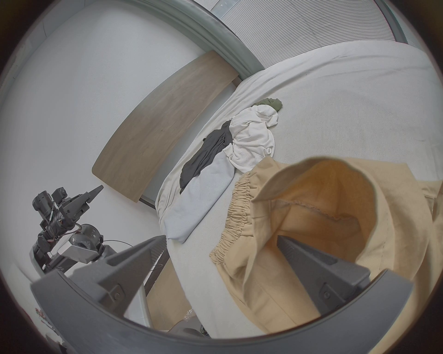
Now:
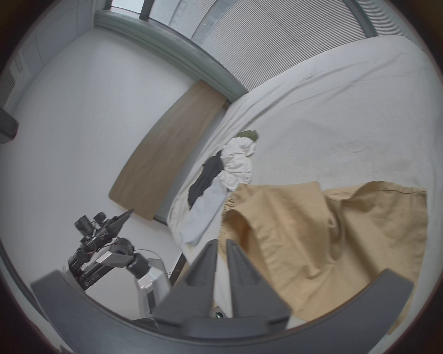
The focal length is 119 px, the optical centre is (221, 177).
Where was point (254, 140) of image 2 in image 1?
[276, 110]
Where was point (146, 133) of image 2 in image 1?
[141, 100]
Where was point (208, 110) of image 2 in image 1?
[217, 83]
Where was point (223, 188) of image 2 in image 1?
[229, 167]
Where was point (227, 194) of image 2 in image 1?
[234, 175]
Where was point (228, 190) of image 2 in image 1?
[236, 170]
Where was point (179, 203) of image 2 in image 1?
[170, 183]
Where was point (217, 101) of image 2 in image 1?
[228, 75]
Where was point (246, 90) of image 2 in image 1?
[263, 68]
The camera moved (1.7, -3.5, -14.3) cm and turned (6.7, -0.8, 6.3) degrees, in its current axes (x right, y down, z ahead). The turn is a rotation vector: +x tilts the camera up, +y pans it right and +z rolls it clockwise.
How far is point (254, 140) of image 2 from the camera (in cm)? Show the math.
Same point in image 1: (276, 110)
Lens distortion: too large to triangulate
Estimated depth ≈ 50.4 cm
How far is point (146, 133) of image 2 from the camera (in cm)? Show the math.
Same point in image 1: (141, 100)
Lens distortion: too large to triangulate
Estimated depth ≈ 89.6 cm
